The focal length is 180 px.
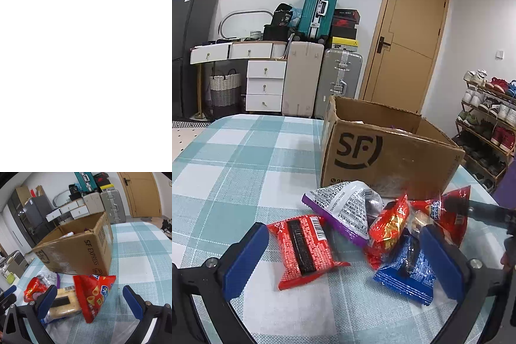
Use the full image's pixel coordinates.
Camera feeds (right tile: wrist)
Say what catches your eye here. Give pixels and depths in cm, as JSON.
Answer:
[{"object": "door", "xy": [405, 46], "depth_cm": 183.2}, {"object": "small red-gold pack", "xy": [389, 225], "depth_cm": 15.0}, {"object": "purple-white bag", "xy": [346, 209], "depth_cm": 18.1}, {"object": "red flat pack", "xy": [303, 249], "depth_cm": 14.5}, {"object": "shoe rack", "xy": [493, 111], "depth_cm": 105.6}, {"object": "blue pack", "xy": [408, 269], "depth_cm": 14.8}]

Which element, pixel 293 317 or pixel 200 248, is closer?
pixel 293 317

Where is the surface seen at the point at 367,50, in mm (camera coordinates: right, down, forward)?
(287, -1471, 1810)

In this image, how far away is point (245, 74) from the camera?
1.419 metres

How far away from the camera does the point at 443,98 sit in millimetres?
2031

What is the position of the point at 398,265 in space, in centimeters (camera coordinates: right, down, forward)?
(5.2, 9.0, 15.2)

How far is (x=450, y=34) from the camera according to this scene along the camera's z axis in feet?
5.450

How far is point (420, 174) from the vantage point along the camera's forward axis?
250mm

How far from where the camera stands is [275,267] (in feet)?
0.485

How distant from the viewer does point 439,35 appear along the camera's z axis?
1.754 meters

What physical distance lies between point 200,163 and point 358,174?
10.55 inches

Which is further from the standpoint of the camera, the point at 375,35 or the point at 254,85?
the point at 375,35

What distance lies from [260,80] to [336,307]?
171.8 cm

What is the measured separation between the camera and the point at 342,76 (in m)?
1.473

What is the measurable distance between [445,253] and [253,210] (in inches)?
8.08

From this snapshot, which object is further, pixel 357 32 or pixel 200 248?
pixel 357 32

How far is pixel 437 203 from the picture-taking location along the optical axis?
22.7 centimetres

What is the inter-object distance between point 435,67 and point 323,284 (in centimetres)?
284.9
